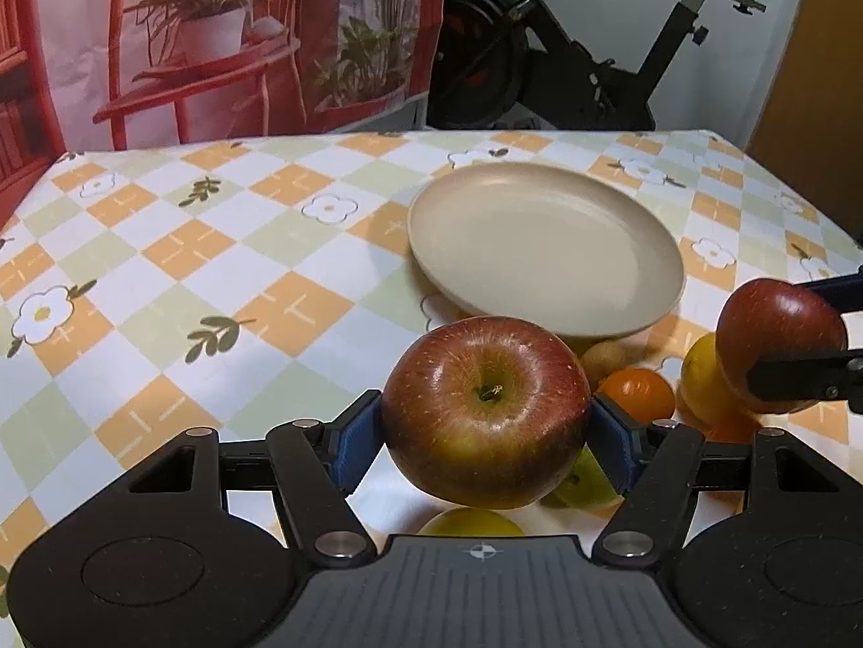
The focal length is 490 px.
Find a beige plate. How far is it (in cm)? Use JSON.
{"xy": [545, 246], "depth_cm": 35.3}
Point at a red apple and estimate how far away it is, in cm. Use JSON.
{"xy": [484, 404], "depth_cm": 12.8}
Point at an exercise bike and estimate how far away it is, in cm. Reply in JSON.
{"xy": [487, 69], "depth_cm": 132.2}
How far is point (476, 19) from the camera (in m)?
1.239
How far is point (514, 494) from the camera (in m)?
0.124
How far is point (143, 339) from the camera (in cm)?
23.8
